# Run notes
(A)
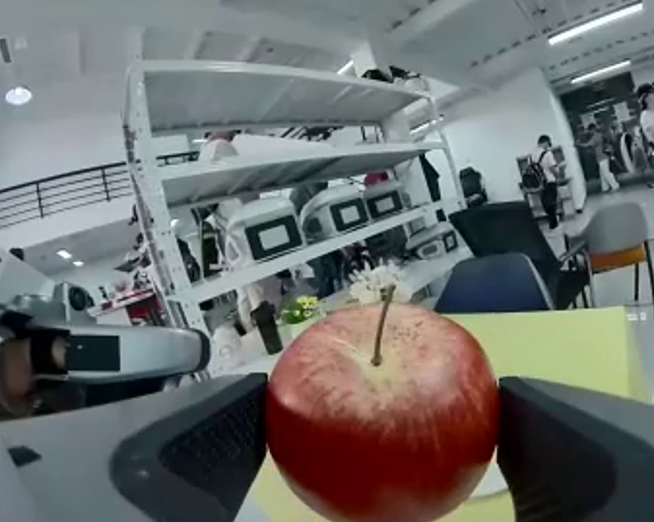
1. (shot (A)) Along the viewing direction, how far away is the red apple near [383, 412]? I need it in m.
0.07 m
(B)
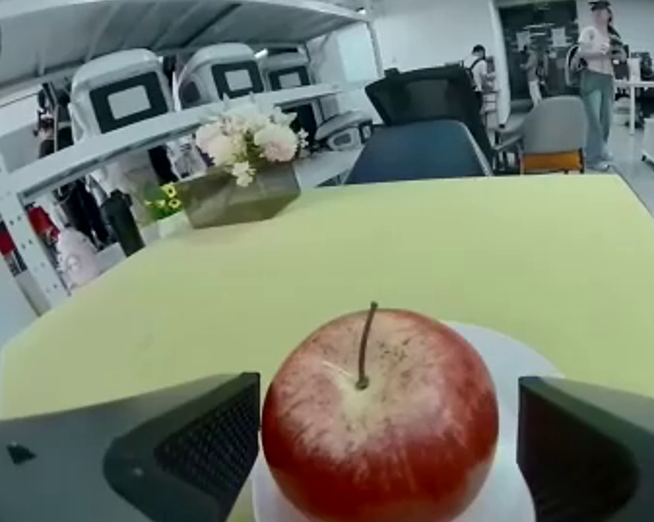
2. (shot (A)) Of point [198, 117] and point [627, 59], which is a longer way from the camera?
Point [627, 59]
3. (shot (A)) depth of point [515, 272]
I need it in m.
0.85 m
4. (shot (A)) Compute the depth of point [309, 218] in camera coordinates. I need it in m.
1.53 m
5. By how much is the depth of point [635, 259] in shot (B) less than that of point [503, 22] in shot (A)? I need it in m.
2.37 m
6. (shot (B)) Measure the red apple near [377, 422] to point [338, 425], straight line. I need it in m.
0.01 m
